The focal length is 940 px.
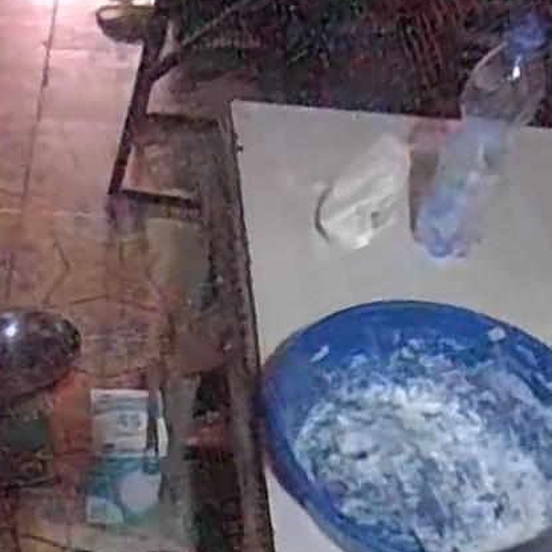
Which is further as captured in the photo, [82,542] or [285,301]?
[82,542]

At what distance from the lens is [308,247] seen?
104.5 centimetres

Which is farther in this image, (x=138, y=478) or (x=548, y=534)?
(x=138, y=478)

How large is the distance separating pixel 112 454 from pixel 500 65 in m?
0.88

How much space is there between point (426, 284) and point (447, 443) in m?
0.25

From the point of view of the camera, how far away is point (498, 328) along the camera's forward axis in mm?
803

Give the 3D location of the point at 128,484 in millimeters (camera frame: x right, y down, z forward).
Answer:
(-238, 339, 1487)

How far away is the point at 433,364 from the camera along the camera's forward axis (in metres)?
0.82

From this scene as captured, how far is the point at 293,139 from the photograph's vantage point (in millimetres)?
1171

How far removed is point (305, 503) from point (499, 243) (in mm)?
373

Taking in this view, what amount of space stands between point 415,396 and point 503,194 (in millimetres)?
238

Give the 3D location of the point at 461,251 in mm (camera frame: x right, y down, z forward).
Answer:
(184, -22, 990)

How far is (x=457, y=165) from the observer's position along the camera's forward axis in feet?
3.09

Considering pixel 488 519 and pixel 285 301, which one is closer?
pixel 488 519

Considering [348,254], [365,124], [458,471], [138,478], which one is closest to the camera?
[458,471]

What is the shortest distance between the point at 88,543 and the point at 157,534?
0.409ft

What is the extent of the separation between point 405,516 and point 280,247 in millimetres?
407

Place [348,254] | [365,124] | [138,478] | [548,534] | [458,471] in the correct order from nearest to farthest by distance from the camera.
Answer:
[548,534] → [458,471] → [348,254] → [365,124] → [138,478]

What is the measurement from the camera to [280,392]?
2.665ft

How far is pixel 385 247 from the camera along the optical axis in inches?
39.77

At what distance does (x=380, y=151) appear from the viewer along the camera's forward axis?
93.5 cm

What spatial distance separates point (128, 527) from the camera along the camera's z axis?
1481 mm

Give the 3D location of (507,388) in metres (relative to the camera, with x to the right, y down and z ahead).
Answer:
(0.190, 0.094, 0.804)
